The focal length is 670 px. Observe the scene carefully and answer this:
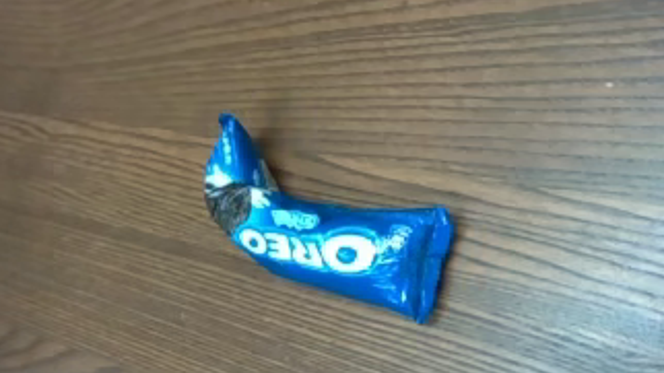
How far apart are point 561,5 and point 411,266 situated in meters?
0.17

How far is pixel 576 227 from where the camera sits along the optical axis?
13.16 inches

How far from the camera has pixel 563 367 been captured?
1.061ft

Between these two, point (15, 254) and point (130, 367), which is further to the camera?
point (15, 254)

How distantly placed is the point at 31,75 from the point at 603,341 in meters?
0.48

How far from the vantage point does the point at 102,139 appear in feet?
1.68

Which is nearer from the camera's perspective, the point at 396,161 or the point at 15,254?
the point at 396,161

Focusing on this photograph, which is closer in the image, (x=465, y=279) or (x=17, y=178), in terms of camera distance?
(x=465, y=279)

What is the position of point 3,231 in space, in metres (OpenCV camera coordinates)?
(-0.259, 0.036, 0.545)

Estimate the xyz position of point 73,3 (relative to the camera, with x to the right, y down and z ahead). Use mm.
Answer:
(-210, -150, 561)

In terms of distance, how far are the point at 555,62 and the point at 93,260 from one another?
34.3 cm

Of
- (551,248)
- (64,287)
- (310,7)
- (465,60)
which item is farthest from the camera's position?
(64,287)

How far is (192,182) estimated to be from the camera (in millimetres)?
463

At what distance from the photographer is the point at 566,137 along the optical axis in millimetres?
347

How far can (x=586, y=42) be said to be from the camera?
35.1 cm

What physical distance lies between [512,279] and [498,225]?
0.03 meters

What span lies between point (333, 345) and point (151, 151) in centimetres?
20.0

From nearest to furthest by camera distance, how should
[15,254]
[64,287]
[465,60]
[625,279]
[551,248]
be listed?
[625,279], [551,248], [465,60], [64,287], [15,254]

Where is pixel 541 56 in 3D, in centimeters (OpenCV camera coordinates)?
(11.6, -7.1, 36.2)

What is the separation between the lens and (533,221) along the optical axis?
345 mm

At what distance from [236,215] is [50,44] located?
0.28 metres

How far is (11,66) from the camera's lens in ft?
1.91

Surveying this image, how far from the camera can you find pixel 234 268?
0.43m
